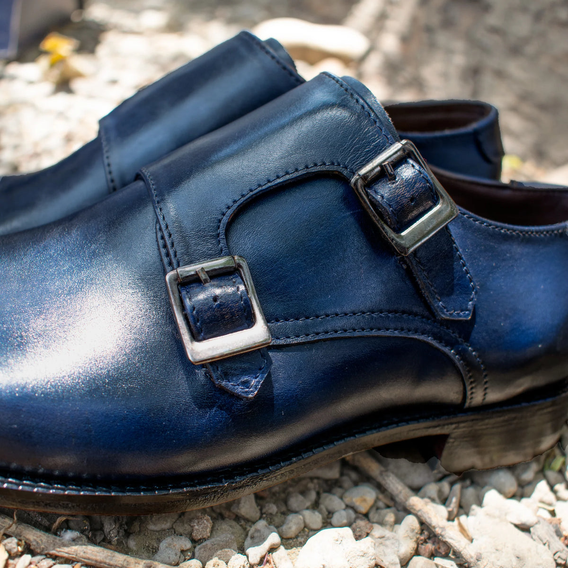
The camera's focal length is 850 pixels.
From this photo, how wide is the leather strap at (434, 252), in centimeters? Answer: around 1.7 centimetres
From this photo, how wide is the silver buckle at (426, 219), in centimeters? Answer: around 3.0 centimetres
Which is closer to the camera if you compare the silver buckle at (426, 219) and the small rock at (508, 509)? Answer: the silver buckle
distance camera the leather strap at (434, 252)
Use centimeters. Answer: around 27.3 centimetres
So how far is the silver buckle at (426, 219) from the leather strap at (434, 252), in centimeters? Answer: around 1.4 centimetres
